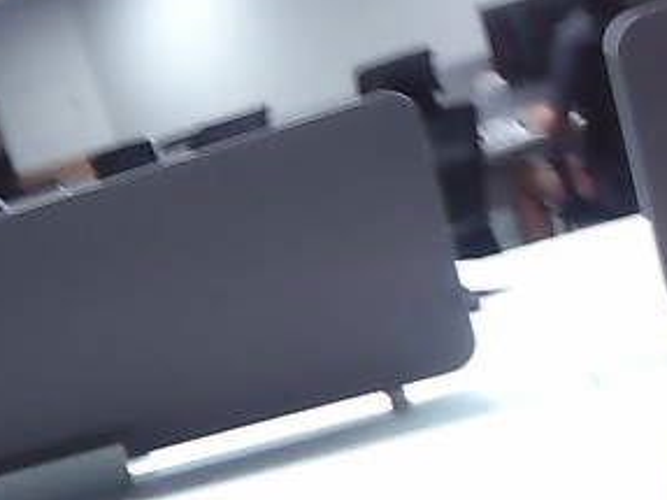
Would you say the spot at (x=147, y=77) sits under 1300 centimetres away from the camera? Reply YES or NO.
YES

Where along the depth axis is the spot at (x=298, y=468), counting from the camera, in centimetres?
110.2 centimetres

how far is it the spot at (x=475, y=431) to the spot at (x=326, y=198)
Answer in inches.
12.4 inches

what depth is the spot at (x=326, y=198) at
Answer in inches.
47.7 inches

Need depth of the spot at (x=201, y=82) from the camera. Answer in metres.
6.738 metres

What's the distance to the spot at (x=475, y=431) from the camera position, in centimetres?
107.8 centimetres

